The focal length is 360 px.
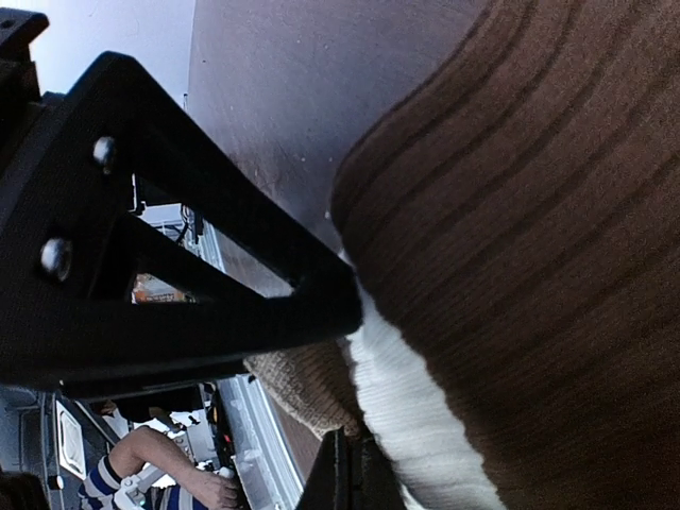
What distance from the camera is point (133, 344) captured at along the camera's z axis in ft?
0.154

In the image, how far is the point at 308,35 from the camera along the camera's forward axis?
10.1 centimetres

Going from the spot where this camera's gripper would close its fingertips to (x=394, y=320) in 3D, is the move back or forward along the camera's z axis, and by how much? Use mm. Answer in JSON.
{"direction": "back", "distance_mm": 18}

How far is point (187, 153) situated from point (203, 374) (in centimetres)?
6.4

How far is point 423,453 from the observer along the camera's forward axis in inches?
2.66

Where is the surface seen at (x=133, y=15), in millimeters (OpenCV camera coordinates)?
(-337, -377, 418)

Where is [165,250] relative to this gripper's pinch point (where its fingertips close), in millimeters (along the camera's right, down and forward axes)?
(-61, -55, 18)

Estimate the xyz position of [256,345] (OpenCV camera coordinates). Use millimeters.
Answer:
(-16, 17, 63)

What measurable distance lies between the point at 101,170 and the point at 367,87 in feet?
0.194

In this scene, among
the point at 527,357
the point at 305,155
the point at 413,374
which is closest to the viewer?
the point at 527,357

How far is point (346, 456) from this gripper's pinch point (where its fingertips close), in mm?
16

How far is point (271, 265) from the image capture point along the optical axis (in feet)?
0.258

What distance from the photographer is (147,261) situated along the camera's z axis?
0.106 meters

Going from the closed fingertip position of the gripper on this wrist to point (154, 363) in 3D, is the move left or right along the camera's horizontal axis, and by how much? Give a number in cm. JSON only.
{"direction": "left", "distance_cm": 3.1}

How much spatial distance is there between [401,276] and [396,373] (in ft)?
0.068

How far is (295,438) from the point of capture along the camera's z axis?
0.565 feet

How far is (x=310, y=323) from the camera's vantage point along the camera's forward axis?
0.239ft

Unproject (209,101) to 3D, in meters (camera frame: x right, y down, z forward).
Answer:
(-0.124, -0.138, 0.295)

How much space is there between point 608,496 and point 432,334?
0.138ft

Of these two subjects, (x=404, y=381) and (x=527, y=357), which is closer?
(x=527, y=357)

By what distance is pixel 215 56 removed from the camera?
0.266 metres

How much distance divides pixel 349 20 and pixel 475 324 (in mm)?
78

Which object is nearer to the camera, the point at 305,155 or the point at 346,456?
the point at 346,456

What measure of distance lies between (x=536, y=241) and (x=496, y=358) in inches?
0.73

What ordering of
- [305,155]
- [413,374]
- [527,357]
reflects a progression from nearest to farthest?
[527,357], [413,374], [305,155]

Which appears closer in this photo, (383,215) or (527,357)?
(527,357)

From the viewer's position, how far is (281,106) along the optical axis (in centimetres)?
12.9
